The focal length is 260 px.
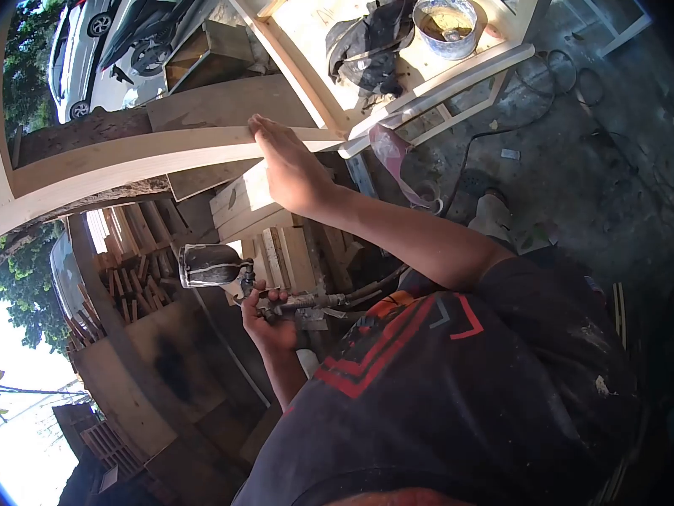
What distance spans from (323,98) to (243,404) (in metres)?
1.52

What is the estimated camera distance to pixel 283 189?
0.33 metres

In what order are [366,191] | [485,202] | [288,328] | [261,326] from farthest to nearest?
[366,191] → [485,202] → [288,328] → [261,326]

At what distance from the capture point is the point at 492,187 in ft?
3.56

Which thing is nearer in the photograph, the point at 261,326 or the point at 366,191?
the point at 261,326

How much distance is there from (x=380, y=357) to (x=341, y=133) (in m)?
0.49

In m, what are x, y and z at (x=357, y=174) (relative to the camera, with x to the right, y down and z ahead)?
(0.113, -0.424, 1.366)

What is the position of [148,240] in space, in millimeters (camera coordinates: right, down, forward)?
(-1180, -75, 1312)

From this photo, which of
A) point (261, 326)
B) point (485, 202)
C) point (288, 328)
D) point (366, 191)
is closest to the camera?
point (261, 326)

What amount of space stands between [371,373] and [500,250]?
0.22 m

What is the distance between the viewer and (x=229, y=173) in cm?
107.0

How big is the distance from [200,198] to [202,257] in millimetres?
1174

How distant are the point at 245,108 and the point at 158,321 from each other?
46.63 inches

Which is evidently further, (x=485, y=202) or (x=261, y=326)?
(x=485, y=202)

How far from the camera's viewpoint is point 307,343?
1.14 m

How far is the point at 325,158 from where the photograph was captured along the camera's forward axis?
141.5 centimetres

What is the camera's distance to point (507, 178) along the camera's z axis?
1050 mm

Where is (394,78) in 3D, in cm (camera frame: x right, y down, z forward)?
(13.5, -39.8, 48.7)

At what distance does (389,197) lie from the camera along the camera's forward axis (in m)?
1.43

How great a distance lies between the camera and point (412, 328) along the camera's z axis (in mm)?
257

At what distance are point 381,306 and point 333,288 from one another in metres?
1.12

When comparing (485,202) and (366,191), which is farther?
(366,191)

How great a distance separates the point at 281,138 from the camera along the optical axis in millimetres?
312
